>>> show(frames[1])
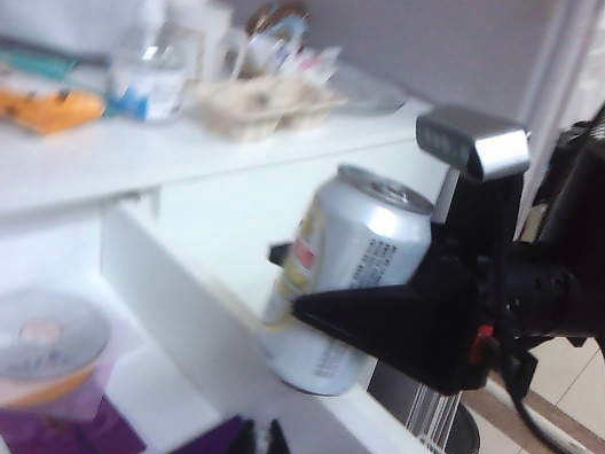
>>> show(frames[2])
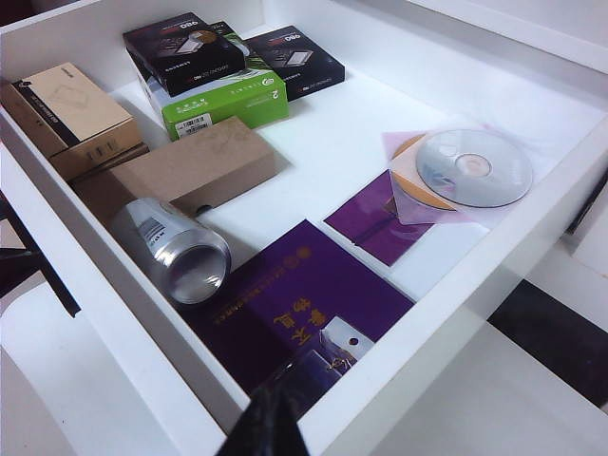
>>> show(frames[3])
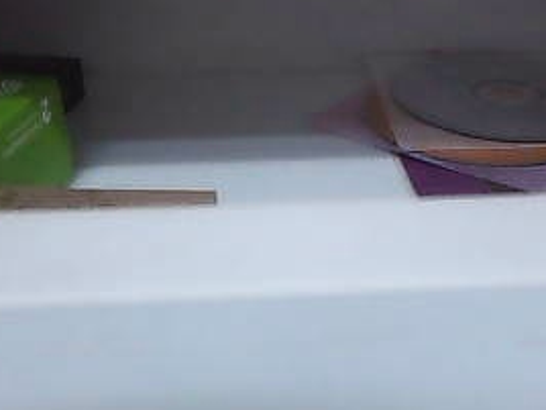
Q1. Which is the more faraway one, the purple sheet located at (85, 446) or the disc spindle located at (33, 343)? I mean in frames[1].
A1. The disc spindle.

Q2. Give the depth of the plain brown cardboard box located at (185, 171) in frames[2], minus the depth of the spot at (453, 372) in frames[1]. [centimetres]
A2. 17.6 centimetres.

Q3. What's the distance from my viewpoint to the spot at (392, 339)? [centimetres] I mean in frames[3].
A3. 8.7 centimetres.

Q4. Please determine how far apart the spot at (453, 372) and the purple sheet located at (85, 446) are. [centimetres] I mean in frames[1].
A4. 30.6 centimetres.

